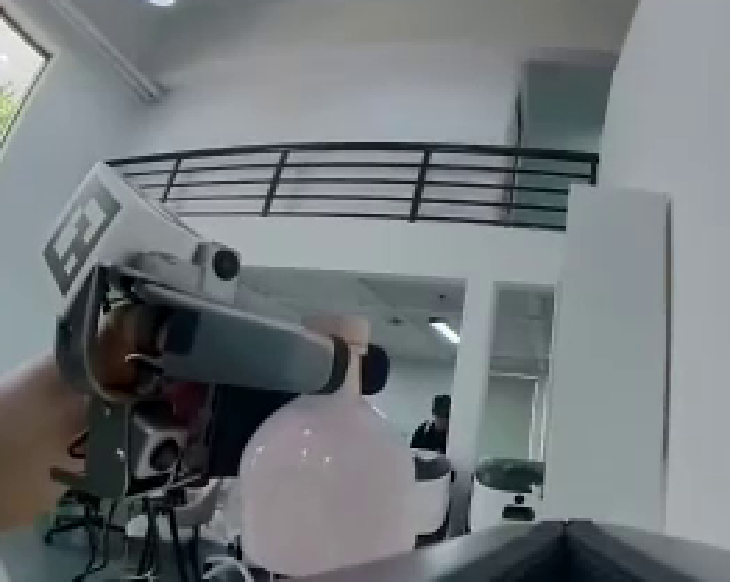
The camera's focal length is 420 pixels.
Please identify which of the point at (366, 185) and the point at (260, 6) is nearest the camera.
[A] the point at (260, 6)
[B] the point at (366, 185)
[B]

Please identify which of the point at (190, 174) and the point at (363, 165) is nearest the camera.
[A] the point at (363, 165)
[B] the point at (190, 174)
[A]

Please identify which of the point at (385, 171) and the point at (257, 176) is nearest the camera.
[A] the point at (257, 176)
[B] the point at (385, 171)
[B]

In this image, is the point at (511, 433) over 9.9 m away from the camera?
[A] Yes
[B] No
[B]

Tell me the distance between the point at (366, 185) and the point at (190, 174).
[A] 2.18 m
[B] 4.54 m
[A]

